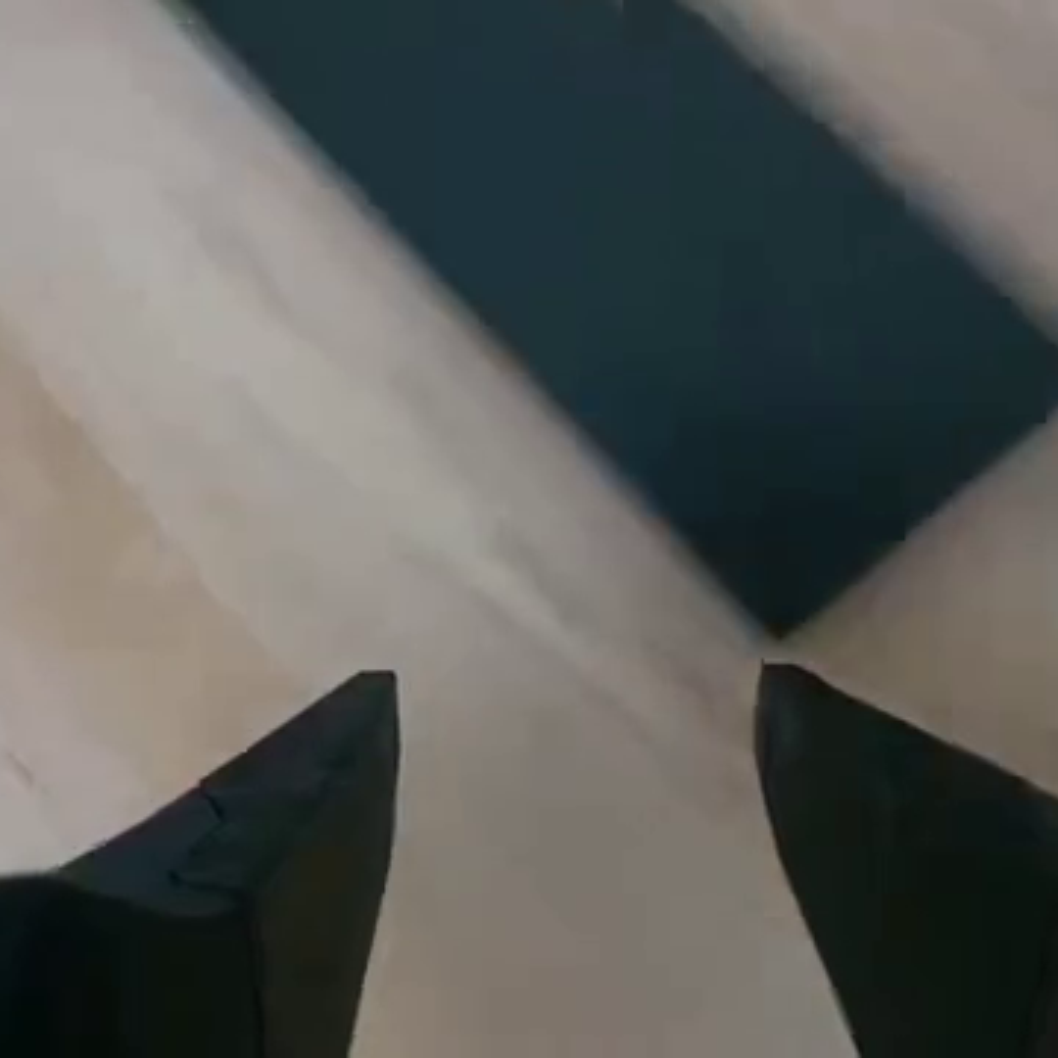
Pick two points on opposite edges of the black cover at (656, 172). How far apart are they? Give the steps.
True size ~ 4.6 cm
Edges: (492, 326), (759, 78)
Size in the image = sqrt((759 - 492)**2 + (326 - 78)**2) = 364 px
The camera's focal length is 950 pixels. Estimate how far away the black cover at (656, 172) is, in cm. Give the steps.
Depth = focal length * true size / size in the image = 950 * 4.6 / 364 = 12.0 cm
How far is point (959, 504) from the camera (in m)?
0.114
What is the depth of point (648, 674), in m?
0.125
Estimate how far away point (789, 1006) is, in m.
0.119
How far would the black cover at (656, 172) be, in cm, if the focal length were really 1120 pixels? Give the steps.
Depth = focal length * true size / size in the image = 1120 * 4.6 / 364 = 14.2 cm
